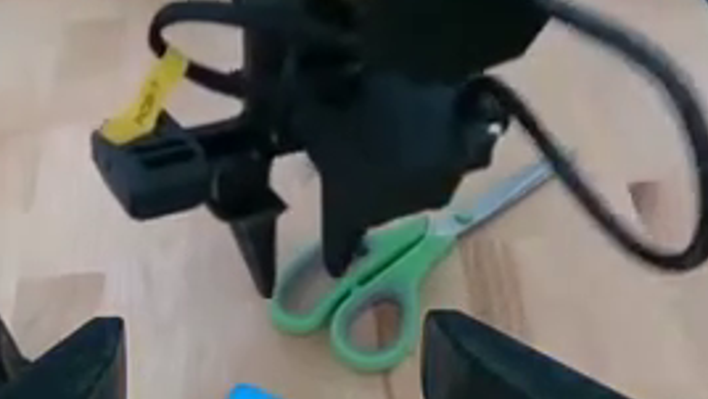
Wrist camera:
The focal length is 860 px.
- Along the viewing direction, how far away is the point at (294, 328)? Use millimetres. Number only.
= 421
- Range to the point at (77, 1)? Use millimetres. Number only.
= 595
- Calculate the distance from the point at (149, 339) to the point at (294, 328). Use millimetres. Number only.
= 74
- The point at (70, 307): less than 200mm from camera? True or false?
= False.
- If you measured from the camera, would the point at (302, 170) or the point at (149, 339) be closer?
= point at (149, 339)
